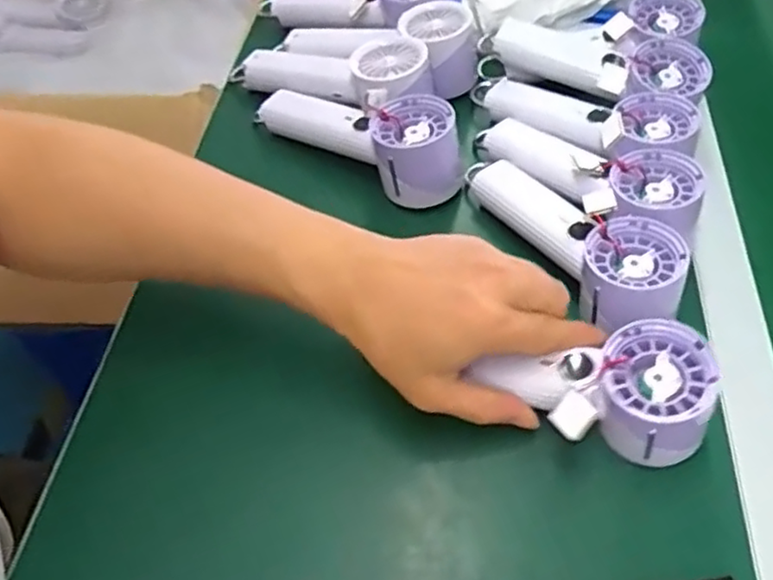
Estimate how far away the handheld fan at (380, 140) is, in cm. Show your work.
Opposite edges: (258, 119), (456, 127)
Actual span ≈ 15.9 cm
Span in the image = √((456 − 258)² + (127 − 119)²) = 198 px
Focal length ≈ 660 px
Distance = focal length × actual span ÷ span in the image = 660 × 15.9 ÷ 198 = 53.0 cm
